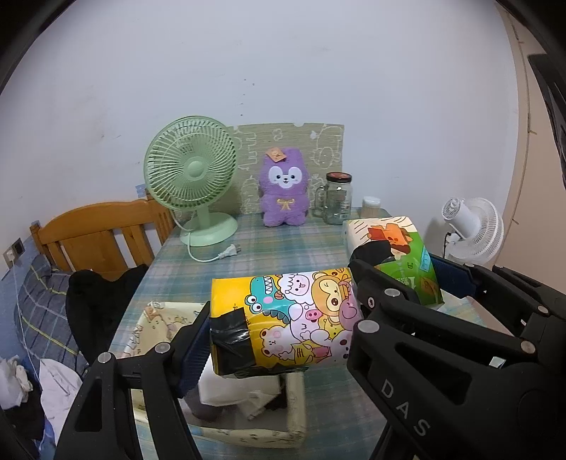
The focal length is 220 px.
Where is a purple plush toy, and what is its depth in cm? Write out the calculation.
Location: (283, 193)
Endpoints: (259, 188), (307, 186)
Apparent size = sqrt((307 - 259)^2 + (188 - 186)^2) = 48 px
True size ≈ 13.3 cm
Distance from the camera = focal length * true size / apparent size = 220 * 13.3 / 48 = 61.0 cm
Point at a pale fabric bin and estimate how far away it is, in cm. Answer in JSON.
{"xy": [297, 407], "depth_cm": 14.5}
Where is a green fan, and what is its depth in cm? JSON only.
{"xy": [193, 177], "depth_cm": 40.4}
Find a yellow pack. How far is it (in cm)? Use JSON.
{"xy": [283, 322], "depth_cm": 9.6}
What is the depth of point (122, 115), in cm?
44.3
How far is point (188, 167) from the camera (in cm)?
38.8
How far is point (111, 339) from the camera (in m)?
0.51
